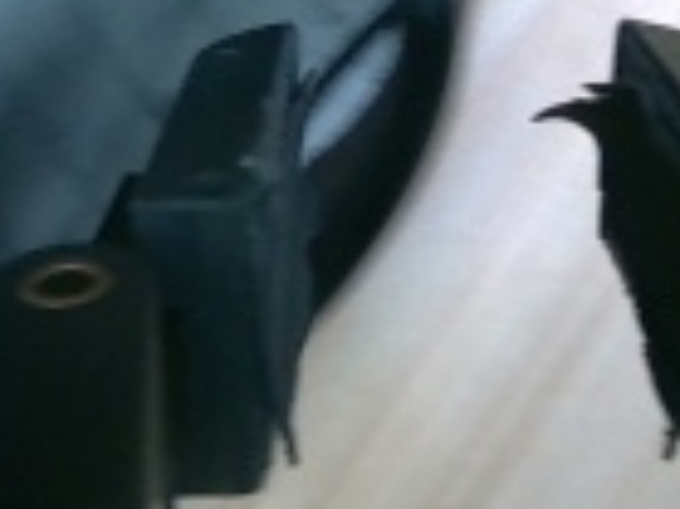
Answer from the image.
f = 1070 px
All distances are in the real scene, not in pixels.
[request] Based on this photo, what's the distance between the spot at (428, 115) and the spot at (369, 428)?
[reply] 62 mm
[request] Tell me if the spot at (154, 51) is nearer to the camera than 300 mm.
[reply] yes
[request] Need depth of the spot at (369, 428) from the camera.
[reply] 212 mm
